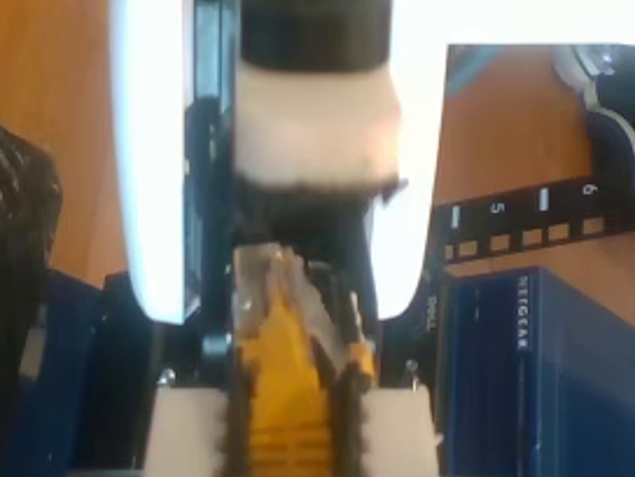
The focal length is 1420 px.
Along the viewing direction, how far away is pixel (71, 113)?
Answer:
206.2 centimeters
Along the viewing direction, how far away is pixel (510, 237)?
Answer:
62.0 centimeters
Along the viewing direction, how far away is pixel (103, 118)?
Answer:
211.5 centimeters
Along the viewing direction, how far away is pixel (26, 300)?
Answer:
66.0 centimeters
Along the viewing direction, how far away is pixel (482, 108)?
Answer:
284.2 centimeters
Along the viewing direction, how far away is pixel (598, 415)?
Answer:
61.3 centimeters
